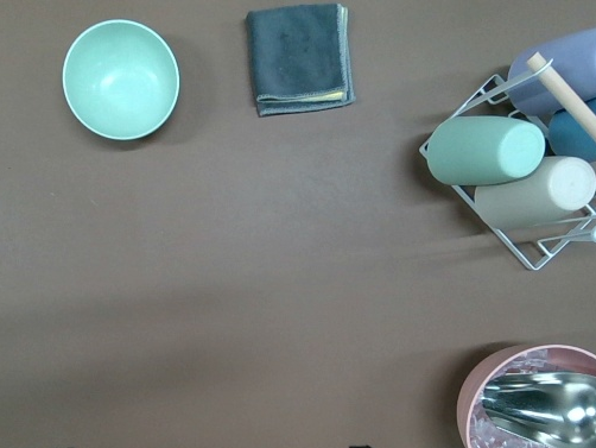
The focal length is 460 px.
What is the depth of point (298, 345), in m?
0.624
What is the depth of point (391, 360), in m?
0.627
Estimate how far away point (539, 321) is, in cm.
62.1
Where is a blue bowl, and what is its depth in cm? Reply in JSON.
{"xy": [119, 68], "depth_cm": 56.8}
